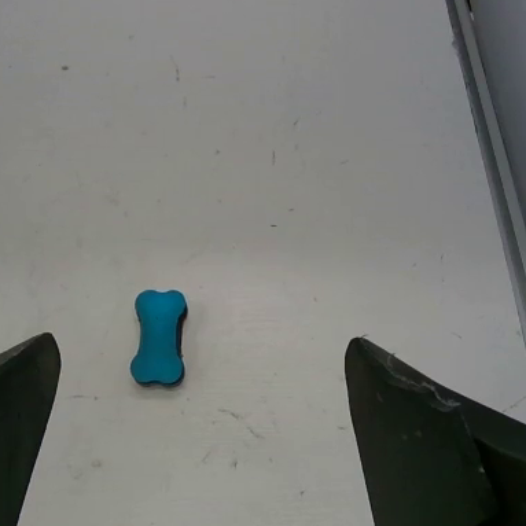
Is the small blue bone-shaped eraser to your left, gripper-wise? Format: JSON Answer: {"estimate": true}
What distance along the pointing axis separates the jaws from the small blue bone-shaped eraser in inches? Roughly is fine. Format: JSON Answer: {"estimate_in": 5}
